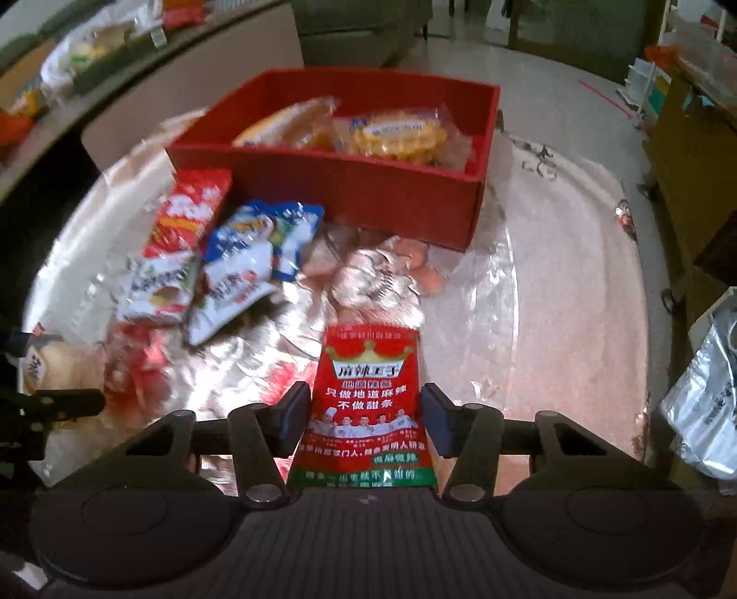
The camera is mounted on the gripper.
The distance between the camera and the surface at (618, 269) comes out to 233 mm.
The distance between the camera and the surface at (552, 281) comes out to 232 mm.
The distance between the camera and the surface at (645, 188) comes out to 649 mm.
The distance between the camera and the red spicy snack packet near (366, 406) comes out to 135 mm.
